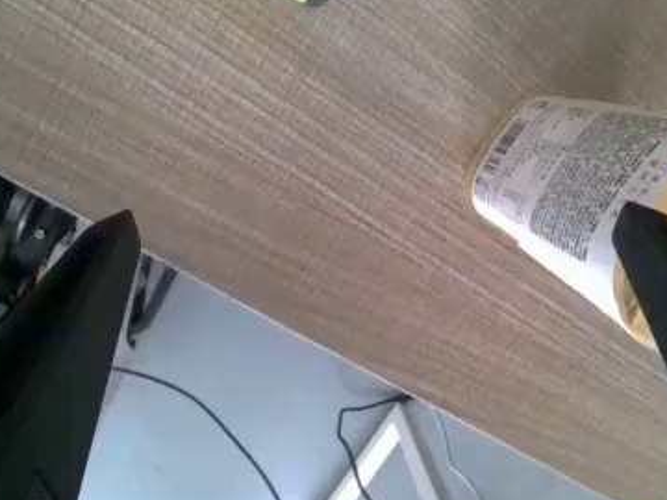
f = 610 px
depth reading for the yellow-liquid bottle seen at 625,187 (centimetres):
17.0
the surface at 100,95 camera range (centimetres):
23.6
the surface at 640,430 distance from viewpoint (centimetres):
32.7
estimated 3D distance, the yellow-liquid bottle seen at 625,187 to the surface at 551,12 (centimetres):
11.6
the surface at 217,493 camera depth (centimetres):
116.8
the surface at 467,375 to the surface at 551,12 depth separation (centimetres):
4.5
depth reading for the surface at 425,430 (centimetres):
116.4
